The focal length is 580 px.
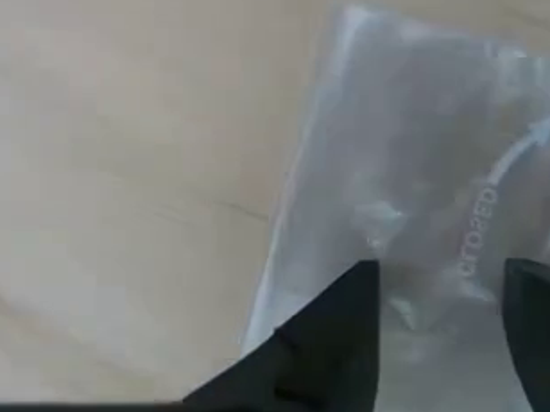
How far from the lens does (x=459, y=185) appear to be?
98 millimetres

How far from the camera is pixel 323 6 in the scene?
0.101m

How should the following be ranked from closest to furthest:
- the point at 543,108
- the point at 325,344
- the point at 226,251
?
the point at 325,344
the point at 543,108
the point at 226,251

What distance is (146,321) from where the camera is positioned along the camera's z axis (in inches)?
4.87

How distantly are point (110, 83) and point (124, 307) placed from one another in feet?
0.145

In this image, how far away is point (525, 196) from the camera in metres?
0.095

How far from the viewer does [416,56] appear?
97 mm

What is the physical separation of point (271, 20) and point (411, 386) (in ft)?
0.237

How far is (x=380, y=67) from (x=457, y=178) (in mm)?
24

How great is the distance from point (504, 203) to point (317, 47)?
0.141 feet

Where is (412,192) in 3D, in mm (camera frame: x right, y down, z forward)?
(25, -2, 101)

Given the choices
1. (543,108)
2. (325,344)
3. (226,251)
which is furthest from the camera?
(226,251)

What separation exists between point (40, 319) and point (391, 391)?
0.243ft

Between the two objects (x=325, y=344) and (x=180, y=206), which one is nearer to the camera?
(x=325, y=344)

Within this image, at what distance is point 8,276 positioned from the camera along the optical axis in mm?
132

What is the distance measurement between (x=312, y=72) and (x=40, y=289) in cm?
7.2

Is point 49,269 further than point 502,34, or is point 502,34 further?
point 49,269

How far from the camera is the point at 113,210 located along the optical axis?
12.1 centimetres

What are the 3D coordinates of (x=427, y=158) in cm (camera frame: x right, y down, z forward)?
(2.7, -0.8, 9.9)

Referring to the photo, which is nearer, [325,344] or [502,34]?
[325,344]

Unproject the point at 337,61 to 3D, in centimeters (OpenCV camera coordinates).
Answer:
(1.1, -2.6, 10.2)

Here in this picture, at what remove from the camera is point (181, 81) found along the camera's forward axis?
4.41 inches

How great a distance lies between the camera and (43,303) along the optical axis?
0.131 m
